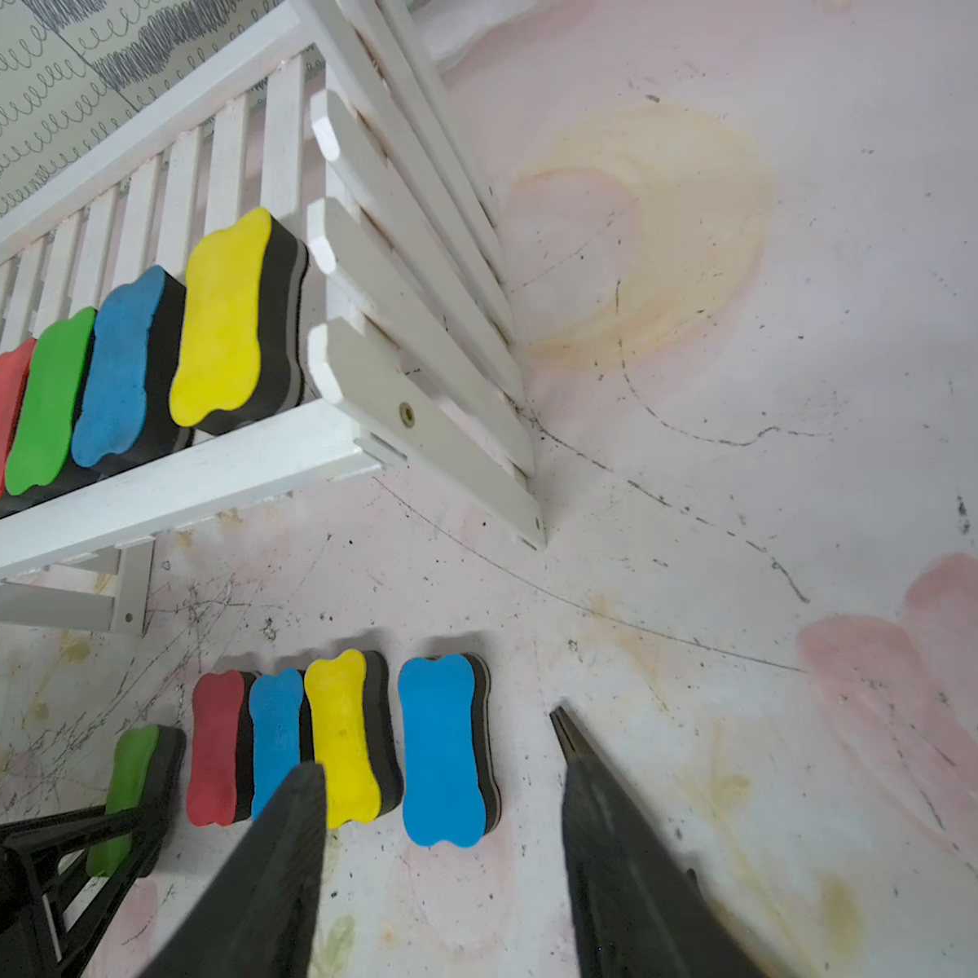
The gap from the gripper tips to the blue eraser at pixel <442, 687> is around 154mm.
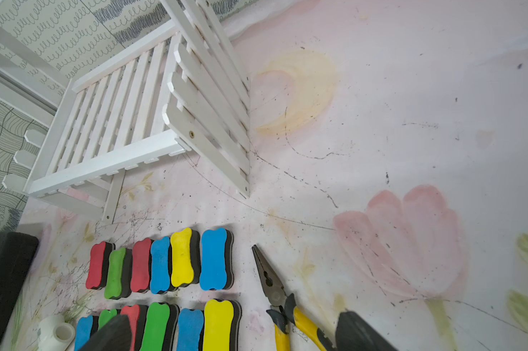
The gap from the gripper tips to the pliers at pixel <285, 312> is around 173mm.
